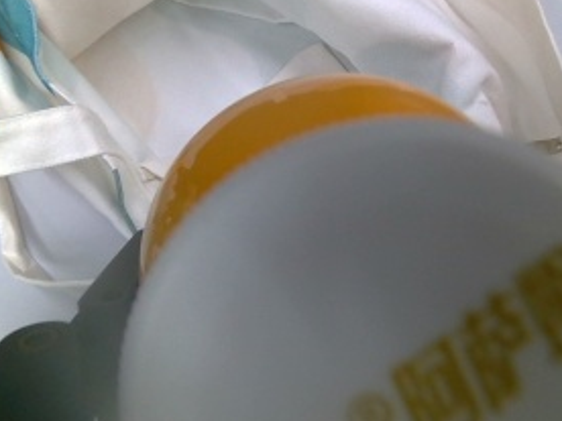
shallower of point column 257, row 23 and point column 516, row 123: point column 516, row 123
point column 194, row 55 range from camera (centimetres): 28.6
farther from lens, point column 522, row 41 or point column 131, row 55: point column 131, row 55
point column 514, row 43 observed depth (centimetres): 21.9
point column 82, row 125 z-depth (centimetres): 19.0
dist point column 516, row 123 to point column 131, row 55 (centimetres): 22.9
